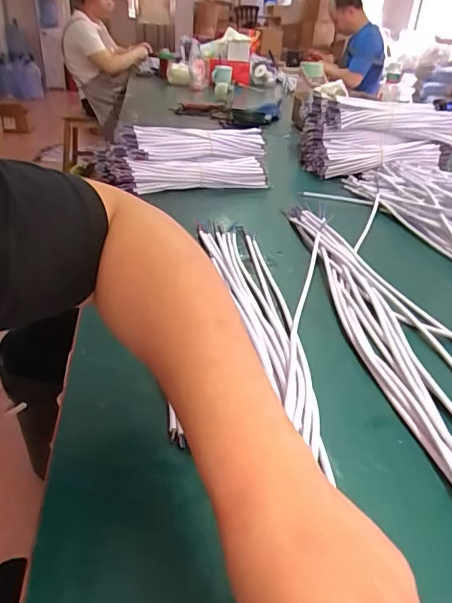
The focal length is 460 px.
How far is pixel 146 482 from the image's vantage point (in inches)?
13.51

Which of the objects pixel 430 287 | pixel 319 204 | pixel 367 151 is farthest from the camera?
pixel 367 151

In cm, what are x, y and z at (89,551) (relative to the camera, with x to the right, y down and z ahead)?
(-8.9, 16.3, 29.8)

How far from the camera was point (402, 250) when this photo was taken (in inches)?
30.75

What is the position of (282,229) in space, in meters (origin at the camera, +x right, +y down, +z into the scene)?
(0.097, -0.123, 0.787)

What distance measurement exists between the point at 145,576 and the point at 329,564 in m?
0.15

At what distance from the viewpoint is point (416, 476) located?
35.6 centimetres

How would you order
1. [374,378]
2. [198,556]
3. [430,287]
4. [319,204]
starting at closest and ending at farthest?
[198,556]
[374,378]
[430,287]
[319,204]

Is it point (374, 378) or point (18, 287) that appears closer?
point (18, 287)

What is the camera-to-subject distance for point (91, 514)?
321 mm

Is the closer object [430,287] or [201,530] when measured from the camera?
[201,530]

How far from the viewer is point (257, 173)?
0.96m

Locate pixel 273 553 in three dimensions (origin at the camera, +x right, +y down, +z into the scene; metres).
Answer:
(0.021, 0.110, 0.200)

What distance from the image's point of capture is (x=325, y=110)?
1.08m

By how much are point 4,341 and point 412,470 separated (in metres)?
0.91

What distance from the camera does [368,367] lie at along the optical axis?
18.41 inches

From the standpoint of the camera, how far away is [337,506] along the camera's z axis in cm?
22.3

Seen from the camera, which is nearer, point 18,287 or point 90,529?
point 18,287

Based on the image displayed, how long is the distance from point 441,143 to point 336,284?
24.90 inches

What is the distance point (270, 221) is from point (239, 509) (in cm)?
66.5

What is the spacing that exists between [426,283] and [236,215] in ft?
1.17

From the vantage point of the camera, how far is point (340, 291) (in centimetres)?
59.3
